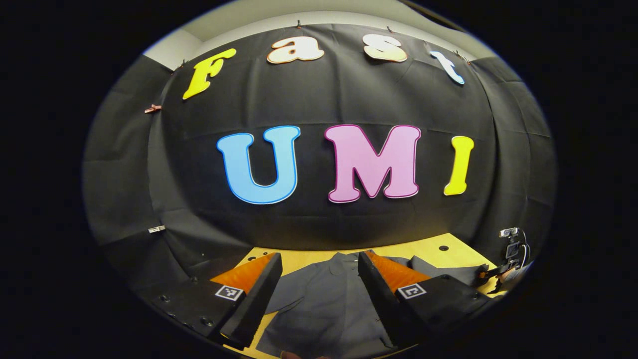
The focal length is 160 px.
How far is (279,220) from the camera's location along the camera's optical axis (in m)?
0.638

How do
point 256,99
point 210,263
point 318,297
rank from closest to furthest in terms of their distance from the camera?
point 318,297, point 256,99, point 210,263

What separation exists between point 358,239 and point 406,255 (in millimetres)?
244

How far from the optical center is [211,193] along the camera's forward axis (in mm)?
586

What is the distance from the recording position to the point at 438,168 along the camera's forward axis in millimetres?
516

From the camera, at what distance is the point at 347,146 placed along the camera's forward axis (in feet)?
1.725

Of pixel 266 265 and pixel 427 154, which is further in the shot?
pixel 427 154

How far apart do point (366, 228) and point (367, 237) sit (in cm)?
5.8

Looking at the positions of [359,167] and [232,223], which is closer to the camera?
[359,167]

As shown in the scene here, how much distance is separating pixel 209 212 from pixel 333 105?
74.4 cm

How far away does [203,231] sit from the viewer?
0.621 metres

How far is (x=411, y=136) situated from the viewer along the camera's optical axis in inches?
19.36

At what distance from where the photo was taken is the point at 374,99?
47.4cm

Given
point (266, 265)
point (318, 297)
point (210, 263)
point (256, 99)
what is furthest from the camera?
point (210, 263)

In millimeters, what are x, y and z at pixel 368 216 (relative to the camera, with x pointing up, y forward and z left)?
(-149, 606, -201)

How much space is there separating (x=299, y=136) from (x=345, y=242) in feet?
1.750

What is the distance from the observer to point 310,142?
1.753ft

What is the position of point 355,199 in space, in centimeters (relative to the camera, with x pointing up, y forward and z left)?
(-6.7, 58.2, -13.7)

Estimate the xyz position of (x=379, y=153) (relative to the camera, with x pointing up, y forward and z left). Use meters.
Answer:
(0.121, 0.524, -0.215)

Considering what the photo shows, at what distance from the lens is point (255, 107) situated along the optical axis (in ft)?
1.627

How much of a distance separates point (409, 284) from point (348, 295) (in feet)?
1.434

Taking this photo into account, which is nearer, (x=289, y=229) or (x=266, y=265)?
(x=266, y=265)

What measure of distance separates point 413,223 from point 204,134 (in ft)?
3.300
